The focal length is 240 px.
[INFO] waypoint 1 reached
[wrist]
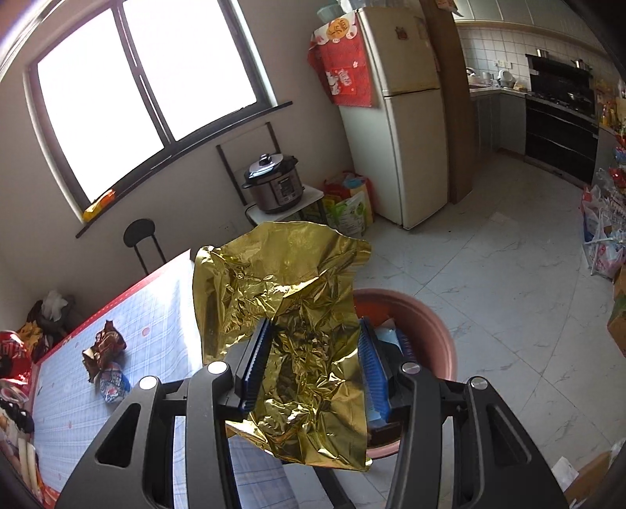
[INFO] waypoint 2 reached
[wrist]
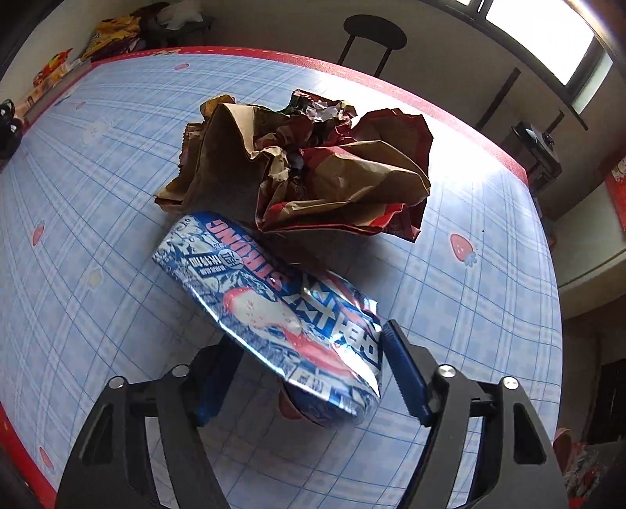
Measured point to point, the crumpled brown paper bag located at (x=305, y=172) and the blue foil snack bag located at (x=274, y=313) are 8 centimetres apart.
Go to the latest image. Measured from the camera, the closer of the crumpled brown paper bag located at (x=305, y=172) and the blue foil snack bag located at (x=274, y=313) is the blue foil snack bag.
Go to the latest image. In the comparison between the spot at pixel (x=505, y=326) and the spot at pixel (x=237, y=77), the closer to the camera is the spot at pixel (x=505, y=326).
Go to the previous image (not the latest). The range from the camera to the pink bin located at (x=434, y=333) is 31 centimetres.
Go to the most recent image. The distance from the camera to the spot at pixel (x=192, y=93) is 22 centimetres.
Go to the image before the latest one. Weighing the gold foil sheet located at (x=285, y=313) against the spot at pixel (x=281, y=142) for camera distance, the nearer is the gold foil sheet located at (x=285, y=313).
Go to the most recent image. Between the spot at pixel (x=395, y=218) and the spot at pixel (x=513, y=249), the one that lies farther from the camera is the spot at pixel (x=513, y=249).
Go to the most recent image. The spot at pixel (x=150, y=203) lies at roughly 16 centimetres from the camera.
